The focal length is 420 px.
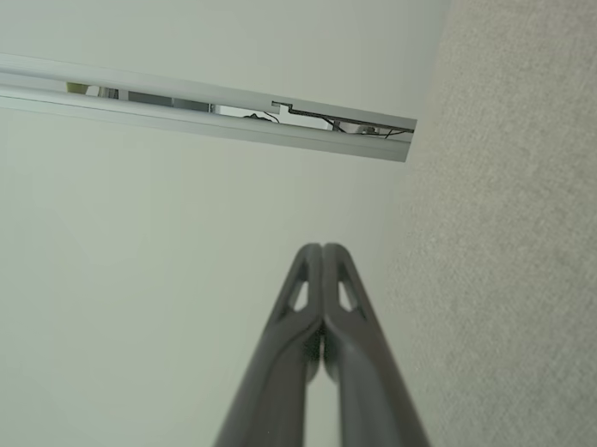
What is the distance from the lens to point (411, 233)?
1.160ft

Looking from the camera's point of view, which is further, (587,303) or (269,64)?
(269,64)

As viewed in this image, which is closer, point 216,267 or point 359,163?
point 359,163

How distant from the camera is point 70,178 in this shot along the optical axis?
760 mm

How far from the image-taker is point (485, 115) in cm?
24.8

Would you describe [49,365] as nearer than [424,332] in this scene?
No

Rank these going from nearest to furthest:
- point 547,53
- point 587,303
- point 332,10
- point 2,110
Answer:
point 587,303, point 547,53, point 332,10, point 2,110

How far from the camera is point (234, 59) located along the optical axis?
2.204ft

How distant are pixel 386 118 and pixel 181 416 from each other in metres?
0.867

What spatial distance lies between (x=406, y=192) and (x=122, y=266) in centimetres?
64.8

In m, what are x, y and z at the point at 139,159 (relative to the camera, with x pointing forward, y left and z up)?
(0.746, 0.272, 0.112)

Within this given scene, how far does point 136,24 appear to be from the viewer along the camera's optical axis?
2.130ft

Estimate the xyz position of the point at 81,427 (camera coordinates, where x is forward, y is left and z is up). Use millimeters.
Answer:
(1063, 541, -510)

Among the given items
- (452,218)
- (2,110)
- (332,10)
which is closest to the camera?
(452,218)

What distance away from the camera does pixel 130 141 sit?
73.1cm

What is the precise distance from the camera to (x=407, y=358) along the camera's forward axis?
31.7 centimetres

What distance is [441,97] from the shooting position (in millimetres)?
334

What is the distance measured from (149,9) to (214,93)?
14.6cm

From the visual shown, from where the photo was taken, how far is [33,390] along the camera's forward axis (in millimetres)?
1001

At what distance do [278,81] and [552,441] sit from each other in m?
0.629

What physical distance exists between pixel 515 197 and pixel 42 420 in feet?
4.032

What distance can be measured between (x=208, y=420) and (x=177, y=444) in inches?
5.25

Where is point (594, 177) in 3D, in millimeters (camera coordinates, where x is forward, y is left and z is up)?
(157, -117, 19)
